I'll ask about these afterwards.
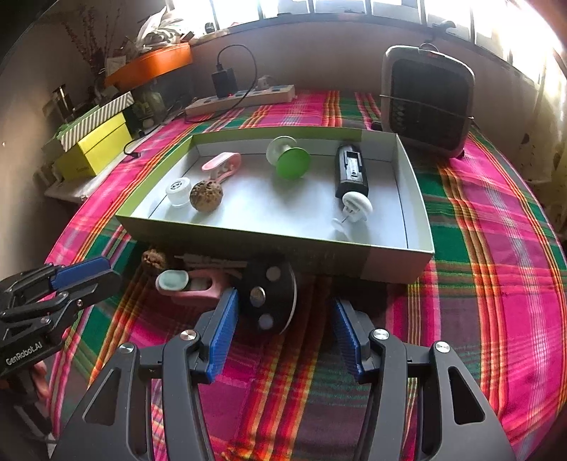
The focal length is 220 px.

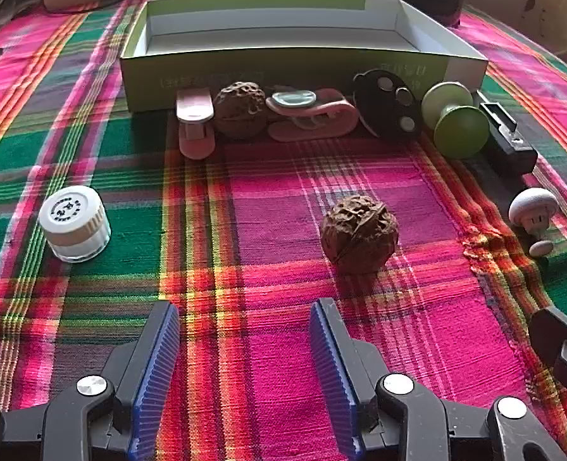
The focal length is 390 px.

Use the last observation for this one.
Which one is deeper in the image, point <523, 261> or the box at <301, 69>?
The box at <301, 69>
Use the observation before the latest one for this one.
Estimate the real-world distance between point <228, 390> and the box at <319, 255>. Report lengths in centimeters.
9.3 cm
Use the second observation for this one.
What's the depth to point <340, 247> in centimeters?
13.4 cm
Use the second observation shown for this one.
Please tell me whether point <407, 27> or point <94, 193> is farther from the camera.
Point <407, 27>
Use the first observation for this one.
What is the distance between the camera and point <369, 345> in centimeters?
7.1 cm
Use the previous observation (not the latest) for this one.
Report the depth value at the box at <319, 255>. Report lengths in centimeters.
11.8 cm
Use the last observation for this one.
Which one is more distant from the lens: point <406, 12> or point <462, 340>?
Point <406, 12>
